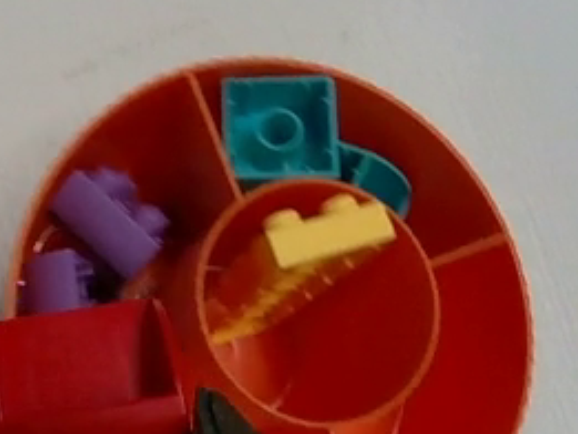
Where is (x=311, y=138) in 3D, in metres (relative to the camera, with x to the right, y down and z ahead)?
(0.006, -0.022, 0.259)

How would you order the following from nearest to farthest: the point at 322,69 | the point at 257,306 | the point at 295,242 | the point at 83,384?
the point at 83,384, the point at 295,242, the point at 257,306, the point at 322,69

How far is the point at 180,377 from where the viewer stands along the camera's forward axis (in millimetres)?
140

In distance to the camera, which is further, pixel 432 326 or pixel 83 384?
pixel 432 326

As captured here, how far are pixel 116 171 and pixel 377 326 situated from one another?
8.4cm

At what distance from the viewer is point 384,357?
0.749 ft

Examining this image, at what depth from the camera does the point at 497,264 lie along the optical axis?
26.5 centimetres

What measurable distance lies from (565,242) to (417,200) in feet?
0.454

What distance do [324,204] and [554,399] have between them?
0.192 meters

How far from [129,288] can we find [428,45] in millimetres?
205

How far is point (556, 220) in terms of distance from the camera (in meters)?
0.392

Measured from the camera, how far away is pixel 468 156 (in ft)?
1.265

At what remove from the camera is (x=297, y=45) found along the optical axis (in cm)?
37.2

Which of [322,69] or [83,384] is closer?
[83,384]

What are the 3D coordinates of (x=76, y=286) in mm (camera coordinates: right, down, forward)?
(-57, 18, 227)

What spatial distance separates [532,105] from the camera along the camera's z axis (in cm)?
40.4

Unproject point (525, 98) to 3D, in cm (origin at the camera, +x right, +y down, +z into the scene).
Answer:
(9.9, -5.0, 40.3)

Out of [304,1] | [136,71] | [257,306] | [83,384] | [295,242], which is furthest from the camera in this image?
[304,1]

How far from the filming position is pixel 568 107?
0.410 metres

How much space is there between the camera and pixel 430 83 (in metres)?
0.389

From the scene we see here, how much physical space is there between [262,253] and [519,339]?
0.090 metres

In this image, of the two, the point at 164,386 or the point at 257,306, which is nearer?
the point at 164,386

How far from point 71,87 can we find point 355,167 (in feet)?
0.403
